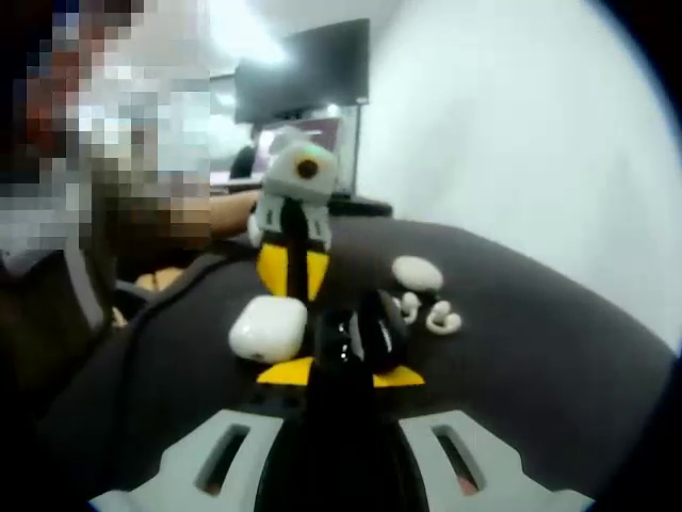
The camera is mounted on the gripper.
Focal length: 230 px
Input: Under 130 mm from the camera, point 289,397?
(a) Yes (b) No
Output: a
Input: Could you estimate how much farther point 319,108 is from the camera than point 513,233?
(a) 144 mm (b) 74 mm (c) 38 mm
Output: a
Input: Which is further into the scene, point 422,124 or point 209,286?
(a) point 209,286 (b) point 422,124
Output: b
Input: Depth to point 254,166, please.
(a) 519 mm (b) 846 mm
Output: b
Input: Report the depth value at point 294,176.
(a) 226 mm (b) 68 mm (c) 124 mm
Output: a
